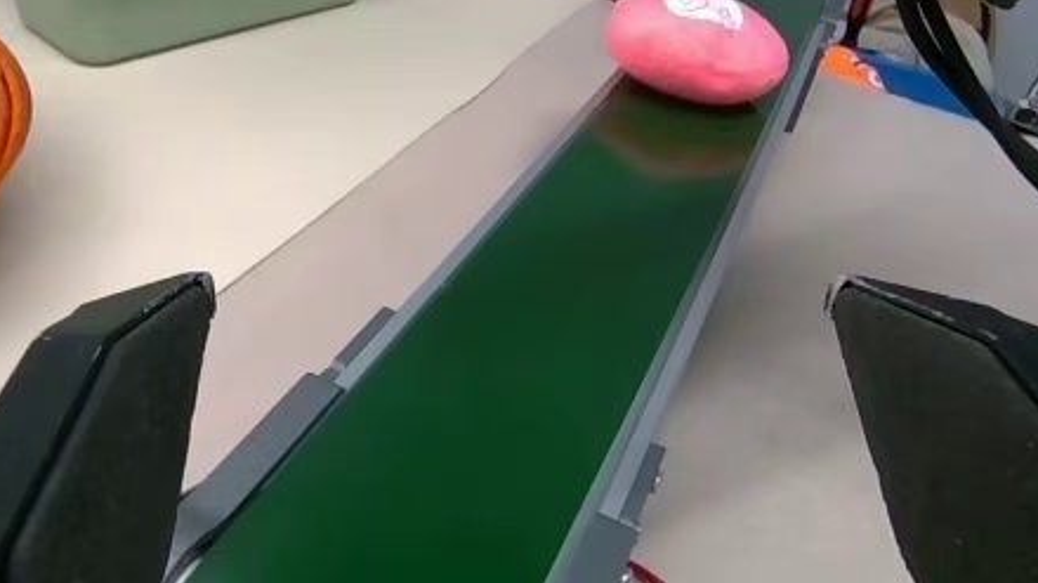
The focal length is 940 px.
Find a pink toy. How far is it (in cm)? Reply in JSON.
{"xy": [699, 43], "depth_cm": 46.0}
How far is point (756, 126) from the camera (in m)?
0.47
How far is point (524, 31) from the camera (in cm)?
69.4
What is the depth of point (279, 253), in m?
0.42
